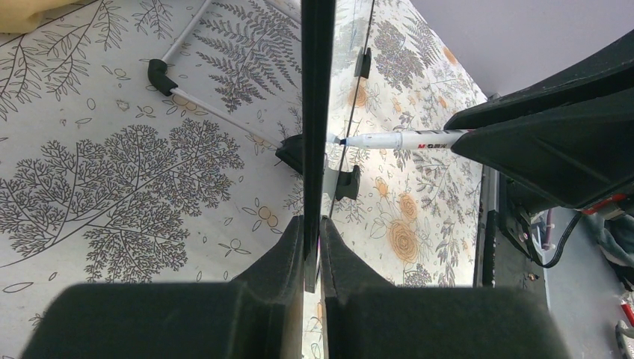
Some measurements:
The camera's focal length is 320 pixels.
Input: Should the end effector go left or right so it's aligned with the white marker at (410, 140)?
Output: right
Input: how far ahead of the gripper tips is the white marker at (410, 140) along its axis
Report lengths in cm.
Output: 4.2 cm
